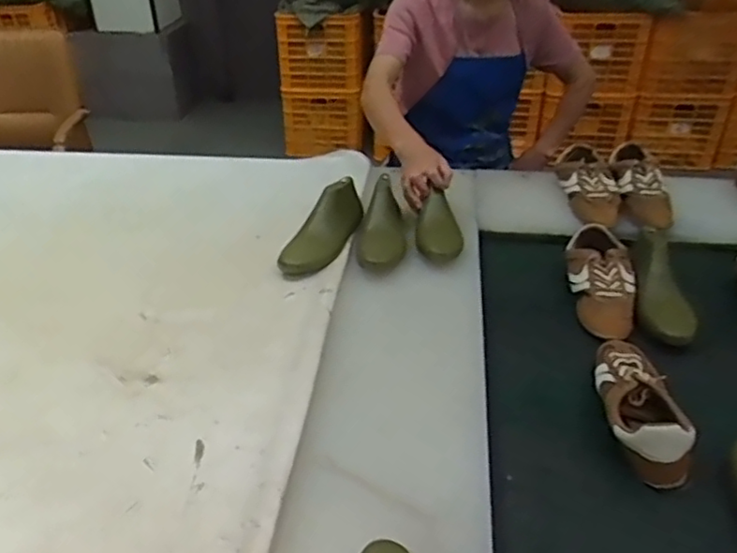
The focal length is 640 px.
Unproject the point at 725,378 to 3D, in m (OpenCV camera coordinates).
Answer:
(0.527, 0.151, 0.994)

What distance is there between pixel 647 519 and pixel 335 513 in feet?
1.24

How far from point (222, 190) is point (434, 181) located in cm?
49.6

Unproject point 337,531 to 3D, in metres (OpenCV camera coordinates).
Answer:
(-0.035, 0.284, 0.714)

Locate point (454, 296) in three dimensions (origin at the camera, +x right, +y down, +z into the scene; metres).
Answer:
(0.140, 0.033, 1.065)

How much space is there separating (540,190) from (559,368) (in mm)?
542

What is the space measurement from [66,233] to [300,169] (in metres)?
0.57

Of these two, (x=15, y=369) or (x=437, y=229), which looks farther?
(x=437, y=229)

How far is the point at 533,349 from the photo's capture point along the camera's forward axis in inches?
39.82

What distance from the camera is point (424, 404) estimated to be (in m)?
0.88

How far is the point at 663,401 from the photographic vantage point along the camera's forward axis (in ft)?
2.91

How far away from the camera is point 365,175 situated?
4.860ft

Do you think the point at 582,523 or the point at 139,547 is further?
the point at 582,523

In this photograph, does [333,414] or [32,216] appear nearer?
[333,414]

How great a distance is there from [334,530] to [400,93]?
1257mm

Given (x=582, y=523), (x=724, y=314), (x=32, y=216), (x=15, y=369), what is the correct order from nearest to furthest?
(x=582, y=523)
(x=15, y=369)
(x=724, y=314)
(x=32, y=216)

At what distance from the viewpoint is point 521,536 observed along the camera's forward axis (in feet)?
2.60

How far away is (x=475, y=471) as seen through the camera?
0.81 metres

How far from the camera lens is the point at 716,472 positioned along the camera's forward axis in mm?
828

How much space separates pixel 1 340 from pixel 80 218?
0.53 metres

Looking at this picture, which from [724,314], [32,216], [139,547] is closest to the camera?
[139,547]

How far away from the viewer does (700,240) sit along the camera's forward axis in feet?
4.39

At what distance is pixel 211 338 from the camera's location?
3.301 feet
